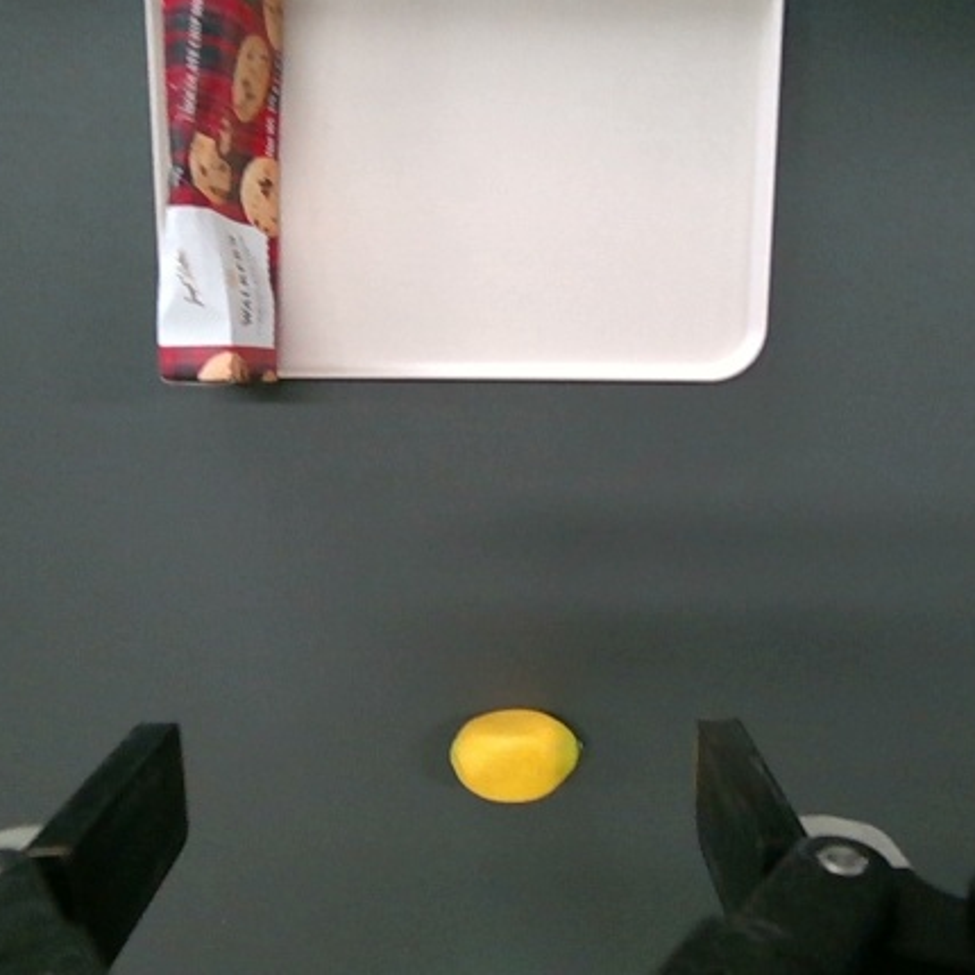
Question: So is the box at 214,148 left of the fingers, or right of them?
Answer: Left.

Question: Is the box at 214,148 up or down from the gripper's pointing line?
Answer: Up.

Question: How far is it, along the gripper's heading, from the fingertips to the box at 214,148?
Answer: 338 mm.

